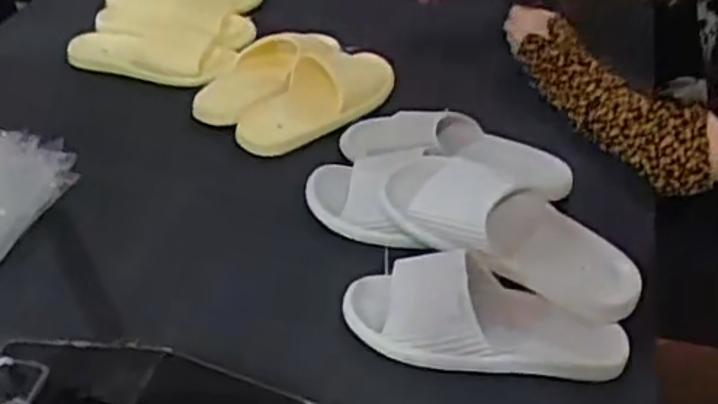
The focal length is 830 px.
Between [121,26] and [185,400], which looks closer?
[185,400]

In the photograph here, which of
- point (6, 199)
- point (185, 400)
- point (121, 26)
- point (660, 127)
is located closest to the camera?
point (185, 400)

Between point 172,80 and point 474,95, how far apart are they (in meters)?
0.458

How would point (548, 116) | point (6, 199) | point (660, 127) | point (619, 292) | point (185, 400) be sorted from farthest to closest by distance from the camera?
point (548, 116), point (660, 127), point (6, 199), point (619, 292), point (185, 400)

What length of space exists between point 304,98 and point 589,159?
0.385m

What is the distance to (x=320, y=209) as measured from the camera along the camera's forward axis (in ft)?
3.188

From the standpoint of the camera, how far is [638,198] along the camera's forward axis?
105.5 cm

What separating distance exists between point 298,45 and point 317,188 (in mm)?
325

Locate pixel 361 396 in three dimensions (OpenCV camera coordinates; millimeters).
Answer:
(2, 168, 730)

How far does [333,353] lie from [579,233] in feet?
0.945

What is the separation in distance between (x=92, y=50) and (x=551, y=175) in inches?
28.12

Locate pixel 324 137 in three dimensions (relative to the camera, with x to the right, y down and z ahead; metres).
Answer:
(-0.046, -0.087, 1.125)

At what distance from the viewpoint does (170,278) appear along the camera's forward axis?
0.969 m

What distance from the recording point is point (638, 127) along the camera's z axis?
1104mm

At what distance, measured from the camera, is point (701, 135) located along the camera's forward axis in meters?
1.052

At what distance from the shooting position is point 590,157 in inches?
43.15

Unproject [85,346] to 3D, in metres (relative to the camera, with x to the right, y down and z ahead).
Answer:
(-0.263, 0.139, 0.796)

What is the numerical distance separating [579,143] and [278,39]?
1.540ft

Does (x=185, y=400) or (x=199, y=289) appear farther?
(x=199, y=289)

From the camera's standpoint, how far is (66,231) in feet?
3.160

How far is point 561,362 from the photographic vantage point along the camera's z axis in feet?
2.636

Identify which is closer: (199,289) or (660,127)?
(199,289)

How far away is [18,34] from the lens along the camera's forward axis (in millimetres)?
1259
